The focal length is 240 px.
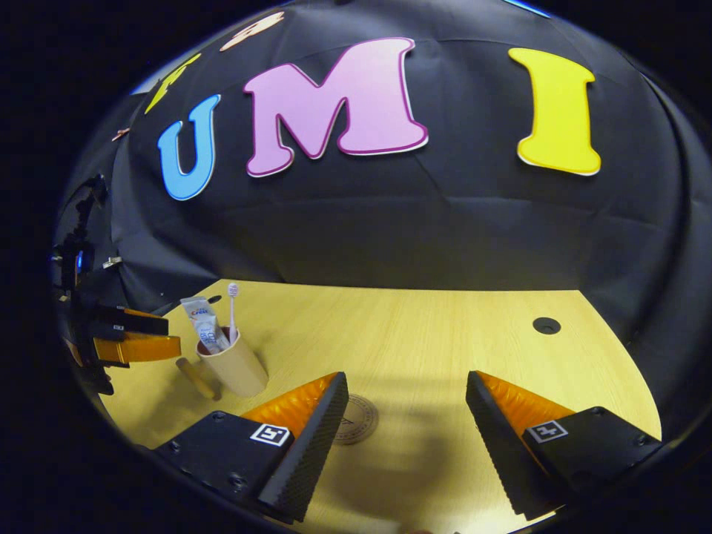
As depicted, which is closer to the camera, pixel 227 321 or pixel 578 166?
pixel 578 166

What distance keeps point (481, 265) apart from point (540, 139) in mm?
304

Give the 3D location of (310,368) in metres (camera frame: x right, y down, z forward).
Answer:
(-0.079, 0.180, 0.343)

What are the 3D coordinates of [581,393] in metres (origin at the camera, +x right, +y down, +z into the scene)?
(0.276, 0.189, 0.157)

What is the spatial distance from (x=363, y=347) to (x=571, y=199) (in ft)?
1.556

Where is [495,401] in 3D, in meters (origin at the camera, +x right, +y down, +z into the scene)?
(0.066, 0.078, 0.086)

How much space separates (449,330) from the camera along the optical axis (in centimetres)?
36.8

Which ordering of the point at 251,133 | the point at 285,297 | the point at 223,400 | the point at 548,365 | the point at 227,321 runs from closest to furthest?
the point at 548,365 → the point at 223,400 → the point at 251,133 → the point at 227,321 → the point at 285,297

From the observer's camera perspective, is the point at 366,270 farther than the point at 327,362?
Yes

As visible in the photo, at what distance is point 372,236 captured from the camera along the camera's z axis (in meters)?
0.475

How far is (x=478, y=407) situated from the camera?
98 mm

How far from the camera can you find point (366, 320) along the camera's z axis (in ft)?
1.480

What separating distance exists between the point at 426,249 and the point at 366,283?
182 mm

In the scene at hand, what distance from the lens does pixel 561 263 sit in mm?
348

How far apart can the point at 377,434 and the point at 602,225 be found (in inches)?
21.51

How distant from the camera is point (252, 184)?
482 mm

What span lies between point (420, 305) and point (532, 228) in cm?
28.2

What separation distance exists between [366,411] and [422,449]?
9.2 cm

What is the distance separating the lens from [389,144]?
0.354 meters

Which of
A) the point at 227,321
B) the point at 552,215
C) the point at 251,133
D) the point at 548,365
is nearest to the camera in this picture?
the point at 548,365

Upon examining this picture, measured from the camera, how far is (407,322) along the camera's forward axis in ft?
1.372

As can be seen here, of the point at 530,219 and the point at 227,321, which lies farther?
the point at 227,321

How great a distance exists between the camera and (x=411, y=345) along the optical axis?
0.354 m
